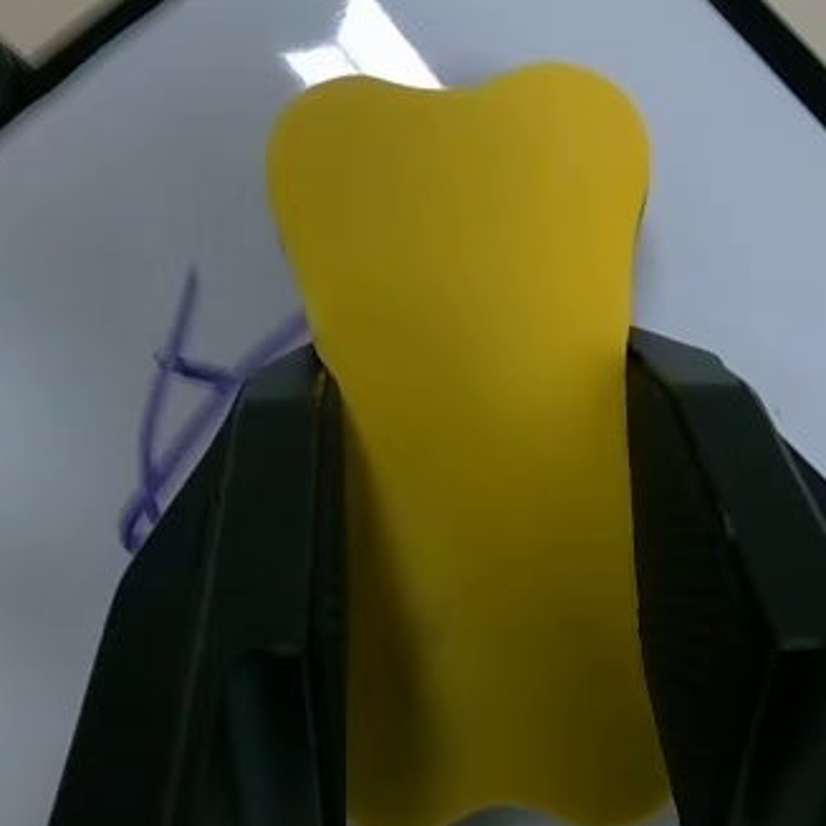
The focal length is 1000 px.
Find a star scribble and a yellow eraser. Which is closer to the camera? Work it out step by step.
Star scribble: at (183, 410), depth ≈ 11.9 cm
Yellow eraser: at (460, 438), depth ≈ 9.1 cm
Compare the depths: 9.1 < 11.9
Closer to the camera: yellow eraser
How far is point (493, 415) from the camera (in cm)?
9.1
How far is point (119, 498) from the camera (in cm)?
11.8
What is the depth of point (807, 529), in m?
0.07
